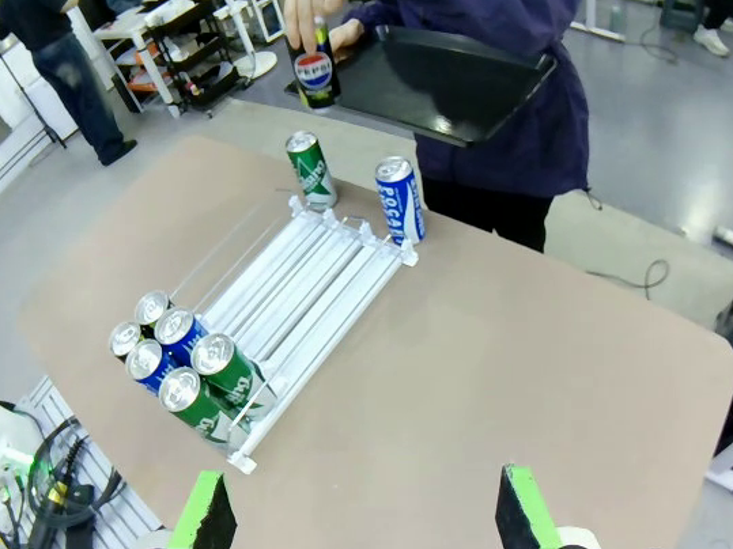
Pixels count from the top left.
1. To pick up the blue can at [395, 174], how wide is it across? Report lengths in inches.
2.0 in.
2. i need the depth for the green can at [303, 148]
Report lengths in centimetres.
70.0 cm.
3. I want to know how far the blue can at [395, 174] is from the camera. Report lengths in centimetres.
62.2 cm.
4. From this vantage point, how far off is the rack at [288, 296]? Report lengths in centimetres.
70.9 cm.
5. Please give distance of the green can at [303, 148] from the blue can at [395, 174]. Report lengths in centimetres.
16.8 cm.
